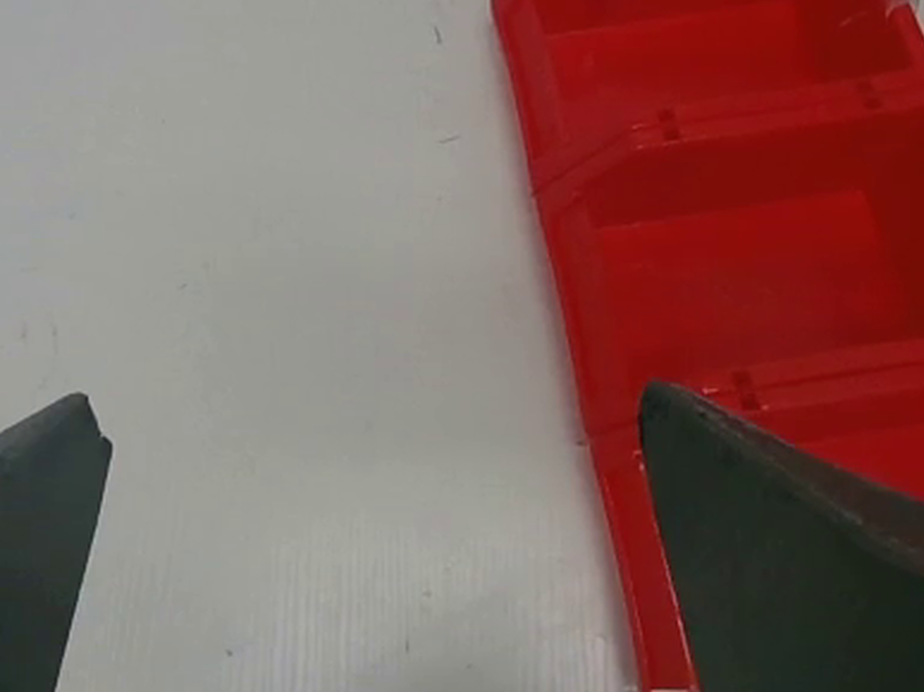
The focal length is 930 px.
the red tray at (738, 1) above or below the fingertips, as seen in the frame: above
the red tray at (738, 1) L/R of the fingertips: right
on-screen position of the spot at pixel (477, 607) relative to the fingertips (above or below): below
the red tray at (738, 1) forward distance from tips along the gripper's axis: 36.1 centimeters
